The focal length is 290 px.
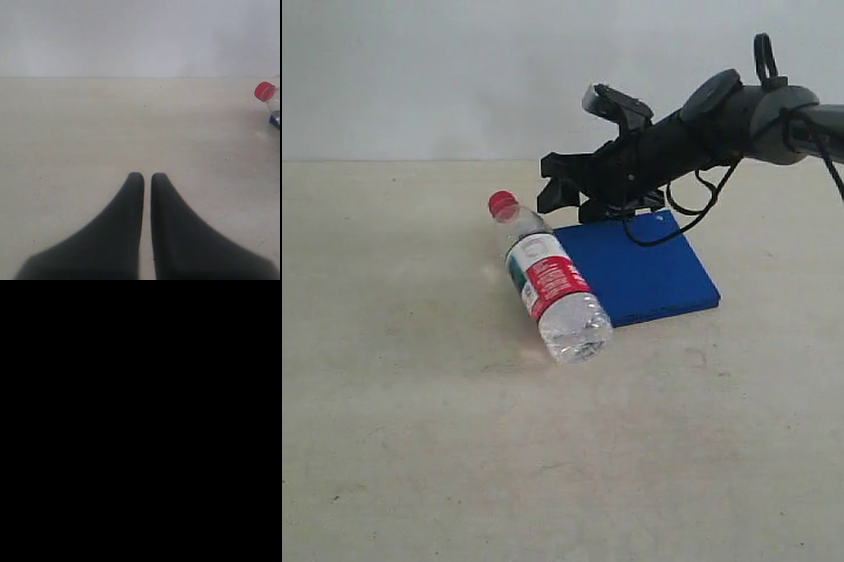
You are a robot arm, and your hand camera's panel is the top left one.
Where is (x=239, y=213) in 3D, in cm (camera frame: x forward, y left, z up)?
(34.7, -12.0, -8.8)

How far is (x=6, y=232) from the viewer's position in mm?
329

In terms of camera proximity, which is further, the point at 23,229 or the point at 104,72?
the point at 104,72

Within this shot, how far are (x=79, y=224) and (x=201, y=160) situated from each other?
0.642 ft

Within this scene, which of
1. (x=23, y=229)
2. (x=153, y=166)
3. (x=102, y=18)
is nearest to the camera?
(x=23, y=229)

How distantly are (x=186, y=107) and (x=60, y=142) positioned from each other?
0.250 m

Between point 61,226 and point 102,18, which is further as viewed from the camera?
point 102,18

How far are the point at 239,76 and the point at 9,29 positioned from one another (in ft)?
1.728

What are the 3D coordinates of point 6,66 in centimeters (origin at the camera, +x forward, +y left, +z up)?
(65.9, 29.9, 16.5)

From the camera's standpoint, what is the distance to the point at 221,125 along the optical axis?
511 mm

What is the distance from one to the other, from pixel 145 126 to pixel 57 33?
29.0cm

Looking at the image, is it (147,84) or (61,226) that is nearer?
(61,226)

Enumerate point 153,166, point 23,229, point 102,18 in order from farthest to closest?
point 102,18, point 153,166, point 23,229

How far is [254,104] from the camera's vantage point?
0.577 m

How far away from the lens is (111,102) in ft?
1.911

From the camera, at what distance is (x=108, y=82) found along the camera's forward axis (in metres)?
0.660

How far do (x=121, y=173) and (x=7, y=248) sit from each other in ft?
0.524

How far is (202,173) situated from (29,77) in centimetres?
48.1

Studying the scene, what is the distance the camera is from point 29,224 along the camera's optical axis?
33.8cm

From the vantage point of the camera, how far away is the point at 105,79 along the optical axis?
675mm

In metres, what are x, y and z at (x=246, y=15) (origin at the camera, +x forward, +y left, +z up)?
(0.598, -0.226, 0.266)

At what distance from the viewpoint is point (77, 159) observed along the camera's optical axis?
0.433 metres

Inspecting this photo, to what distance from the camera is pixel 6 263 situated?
0.299 meters
